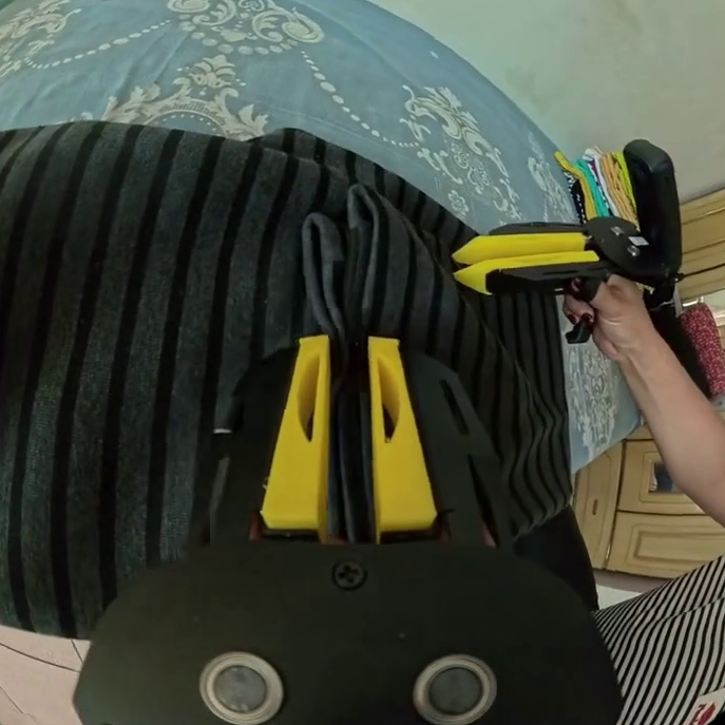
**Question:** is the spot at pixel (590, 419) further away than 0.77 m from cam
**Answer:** nope

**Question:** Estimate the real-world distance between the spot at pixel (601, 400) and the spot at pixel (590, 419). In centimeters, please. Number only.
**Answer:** 10.4

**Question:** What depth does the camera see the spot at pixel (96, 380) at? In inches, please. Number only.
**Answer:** 4.9

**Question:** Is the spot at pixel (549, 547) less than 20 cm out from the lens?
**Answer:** nope

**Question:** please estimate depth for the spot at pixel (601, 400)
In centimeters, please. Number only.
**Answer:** 56.5

